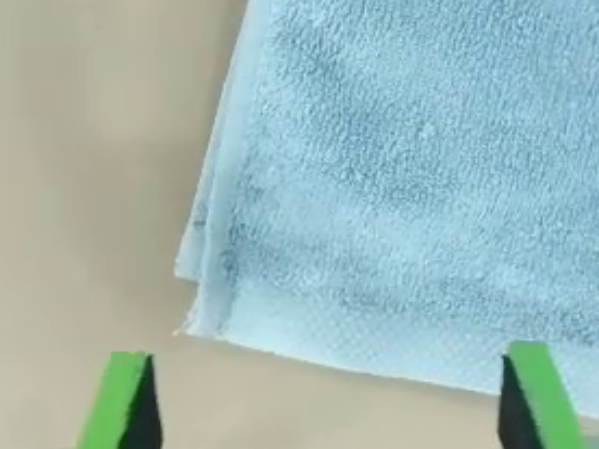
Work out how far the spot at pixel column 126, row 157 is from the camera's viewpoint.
I'd say 211 millimeters.
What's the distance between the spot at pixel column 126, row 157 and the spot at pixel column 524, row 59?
I get 111 millimeters.
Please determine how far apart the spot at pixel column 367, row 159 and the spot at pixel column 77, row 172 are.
It comes to 80 millimeters.
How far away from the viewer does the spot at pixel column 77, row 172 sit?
The depth is 213 millimeters.
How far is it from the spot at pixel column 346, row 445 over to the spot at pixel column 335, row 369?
Estimated: 27 millimeters.
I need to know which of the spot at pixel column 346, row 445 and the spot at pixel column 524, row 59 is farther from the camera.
That would be the spot at pixel column 346, row 445.
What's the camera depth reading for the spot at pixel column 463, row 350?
Close to 227 millimeters.
